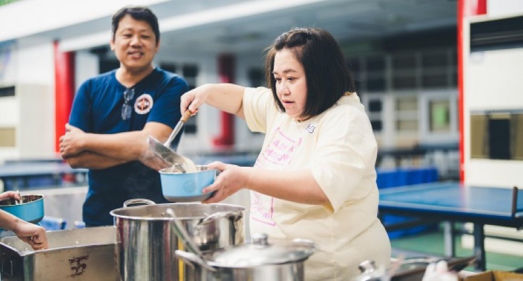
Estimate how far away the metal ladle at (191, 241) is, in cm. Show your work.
Opposite edges: (166, 209), (211, 271)
Real size ≈ 16.8 cm
Apparent size = √((211 - 166)² + (271 - 209)²) = 77 px
Focal length ≈ 560 px
Depth = focal length · real size / apparent size = 560 · 16.8 / 77 = 122.2 cm
